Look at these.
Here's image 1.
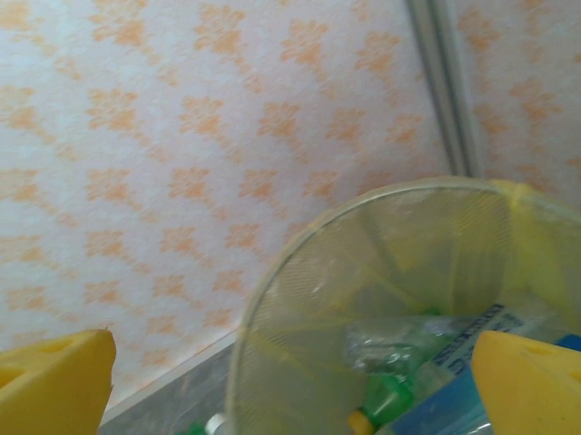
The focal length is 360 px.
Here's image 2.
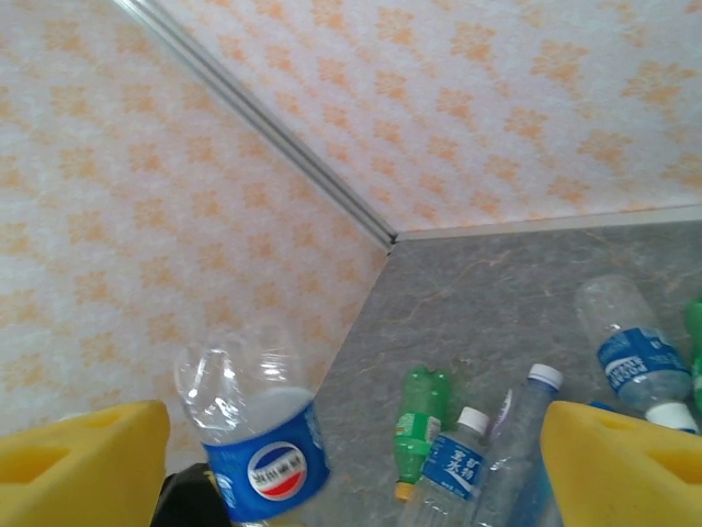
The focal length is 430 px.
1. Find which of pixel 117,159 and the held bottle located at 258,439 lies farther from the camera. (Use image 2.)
pixel 117,159
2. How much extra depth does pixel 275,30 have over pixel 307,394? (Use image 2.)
around 0.389 metres
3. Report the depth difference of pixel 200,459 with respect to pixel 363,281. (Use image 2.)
around -0.205 metres
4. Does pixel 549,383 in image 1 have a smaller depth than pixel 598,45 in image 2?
yes
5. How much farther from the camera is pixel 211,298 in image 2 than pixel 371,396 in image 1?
0.376 metres
